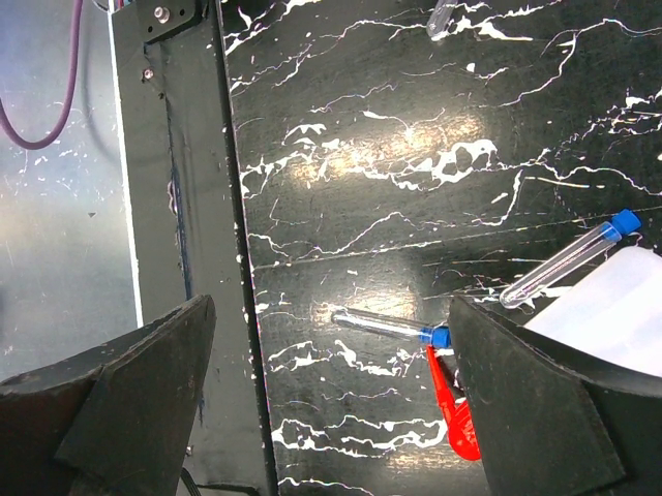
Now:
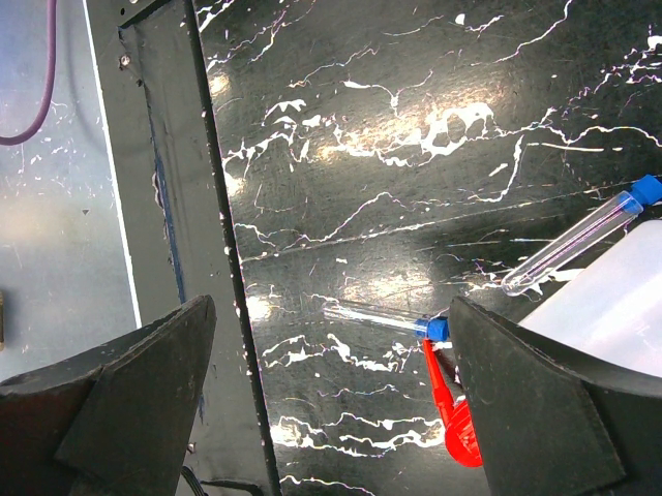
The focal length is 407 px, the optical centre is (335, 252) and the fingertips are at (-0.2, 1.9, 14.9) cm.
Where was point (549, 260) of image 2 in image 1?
[541, 278]
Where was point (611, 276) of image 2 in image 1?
[596, 294]
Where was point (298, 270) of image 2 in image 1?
[309, 279]
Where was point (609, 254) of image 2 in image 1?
[593, 275]
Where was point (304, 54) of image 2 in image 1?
[327, 84]
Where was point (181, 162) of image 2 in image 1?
[198, 173]
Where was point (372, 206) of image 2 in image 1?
[384, 223]
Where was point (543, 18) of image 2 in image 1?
[541, 73]
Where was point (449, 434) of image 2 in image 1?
[452, 430]
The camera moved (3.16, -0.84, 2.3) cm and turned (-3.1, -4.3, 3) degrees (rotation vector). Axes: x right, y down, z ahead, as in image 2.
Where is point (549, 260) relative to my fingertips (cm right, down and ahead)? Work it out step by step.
Same point in image 1: (541, 278)
Lens distortion: small
Without the rotation = (541, 278) rotated by (3.1, 4.3, -3) degrees = (581, 245)
Shift in x = 581 - 549 = 32 px
Pixels from centre = 581 - 335 = 246 px
Depth = (focal length * move right - pixels from centre * move ahead) / shift = (407 * 3.16 - 246 * 2.3) / 32 = (1286.12 - 565.8) / 32 = 720.32 / 32 = 22.5 cm
Right of the camera = (x - centre x) * depth / focal length = (549 - 335) * 22.5 / 407 = 11.8 cm
Down from the camera = (y - centre y) * depth / focal length = (260 - 252) * 22.5 / 407 = 0.4 cm
From the fingertips = (right, down, depth) - fingertips = (11.8, 0.4, 22.5) - (-0.2, 1.9, 14.9) = (12.0, -1.5, 7.6) cm
Would closing now pinch that exact spot? no
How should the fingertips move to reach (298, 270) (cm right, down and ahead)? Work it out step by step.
Same point in image 1: (309, 279)
Lens distortion: small
Without the rotation = (309, 279) rotated by (3.1, 4.3, -3) degrees = (340, 257)
Shift in x = 340 - 298 = 42 px
Pixels from centre = 340 - 335 = 5 px
Depth = (focal length * move right - pixels from centre * move ahead) / shift = (407 * 3.16 - 5 * 2.3) / 42 = (1286.12 - 11.5) / 42 = 1274.62 / 42 = 30.3 cm
Right of the camera = (x - centre x) * depth / focal length = (298 - 335) * 30.3 / 407 = -2.8 cm
Down from the camera = (y - centre y) * depth / focal length = (270 - 252) * 30.3 / 407 = 1.3 cm
From the fingertips = (right, down, depth) - fingertips = (-2.8, 1.3, 30.3) - (-0.2, 1.9, 14.9) = (-2.6, -0.6, 15.4) cm
Would closing now pinch that exact spot? no
